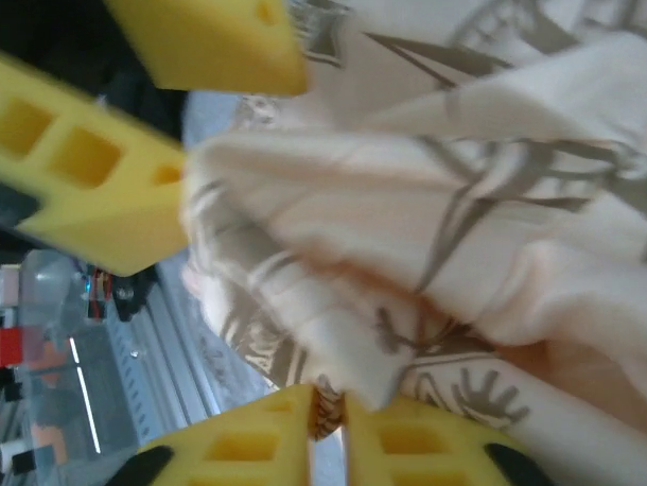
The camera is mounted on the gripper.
The range from the camera to the spot at (40, 186) is 7.2 centimeters.
The range from the camera to the spot at (416, 362) is 8.4 centimeters.
The range from the camera to the spot at (492, 34) is 10.7 centimeters.
